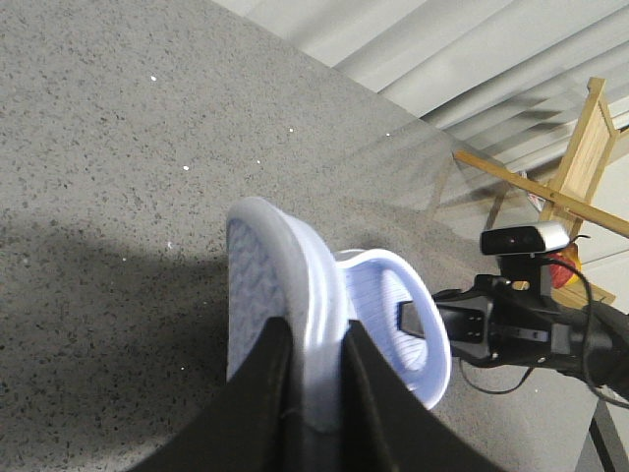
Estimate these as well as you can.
Is the distance from the camera to the point at <365, 310> greater than the distance to the point at <414, 101>? Return a boolean.
Answer: False
Please verify whether the lens is less than 0.8 m from the point at <200, 213>. Return a boolean.
Answer: True
Which one is more in the foreground, the point at <41, 157> or the point at <304, 331>?
Answer: Going with the point at <304, 331>.
For this image, determine the depth of the point at <446, 409>.
Answer: It's about 0.533 m away.
Quick one: depth of the point at <267, 145>?
Answer: Approximately 0.432 m.
